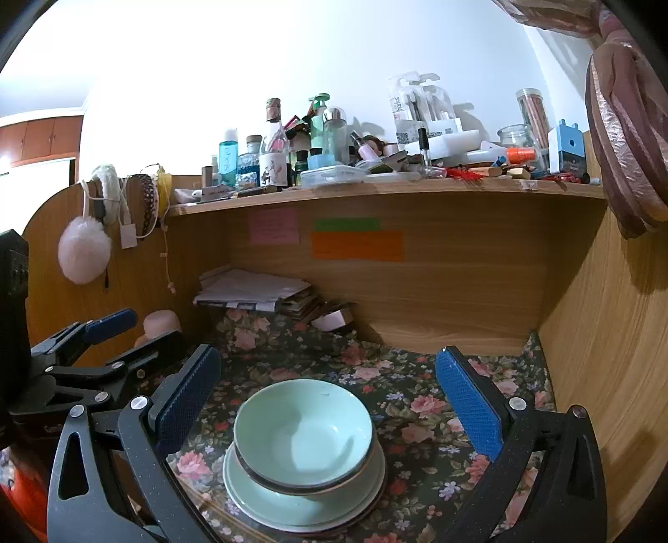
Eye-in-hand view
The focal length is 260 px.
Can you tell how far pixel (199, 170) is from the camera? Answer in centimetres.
68.8
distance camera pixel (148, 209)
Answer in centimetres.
40.2
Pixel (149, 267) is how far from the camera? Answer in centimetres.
45.2
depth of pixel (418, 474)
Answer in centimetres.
23.1
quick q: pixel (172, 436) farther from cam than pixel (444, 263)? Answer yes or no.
no
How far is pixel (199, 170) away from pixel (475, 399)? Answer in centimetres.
85.1
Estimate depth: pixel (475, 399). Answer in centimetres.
7.1
